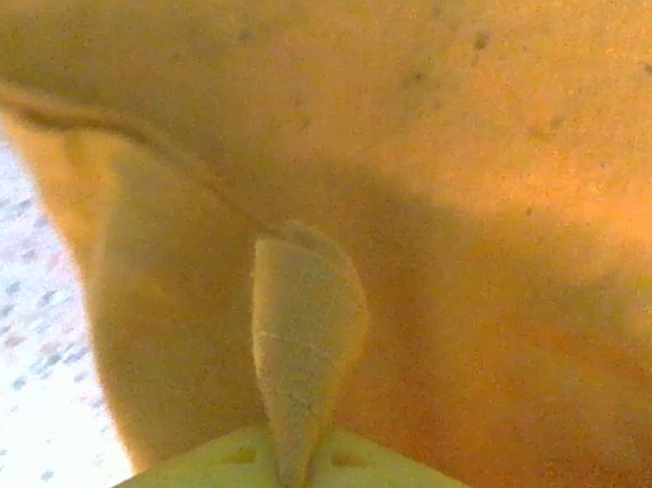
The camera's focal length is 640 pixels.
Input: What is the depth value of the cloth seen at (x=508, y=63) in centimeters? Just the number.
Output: 13.8
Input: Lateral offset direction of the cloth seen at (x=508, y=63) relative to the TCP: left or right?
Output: right
